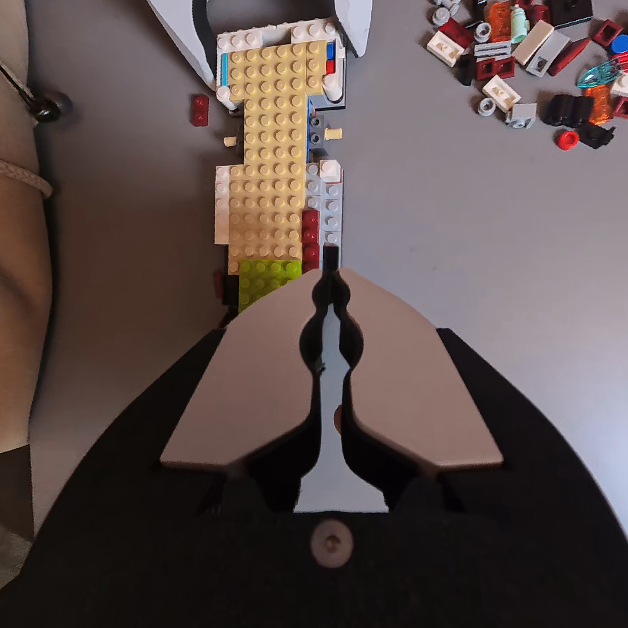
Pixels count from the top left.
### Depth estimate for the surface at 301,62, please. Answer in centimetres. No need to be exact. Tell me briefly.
The z-distance from the camera to the surface at 301,62 is 16 centimetres.

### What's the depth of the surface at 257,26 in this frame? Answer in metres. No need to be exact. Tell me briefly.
The distance from the camera to the surface at 257,26 is 0.19 metres.

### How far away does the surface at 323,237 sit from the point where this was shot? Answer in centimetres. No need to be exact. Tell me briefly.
The surface at 323,237 is at a depth of 18 centimetres.

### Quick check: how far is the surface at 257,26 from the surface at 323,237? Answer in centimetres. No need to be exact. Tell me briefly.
Between the surface at 257,26 and the surface at 323,237, the distance is 13 centimetres.

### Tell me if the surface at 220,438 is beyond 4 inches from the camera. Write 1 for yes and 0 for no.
0

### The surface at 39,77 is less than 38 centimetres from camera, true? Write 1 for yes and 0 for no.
1

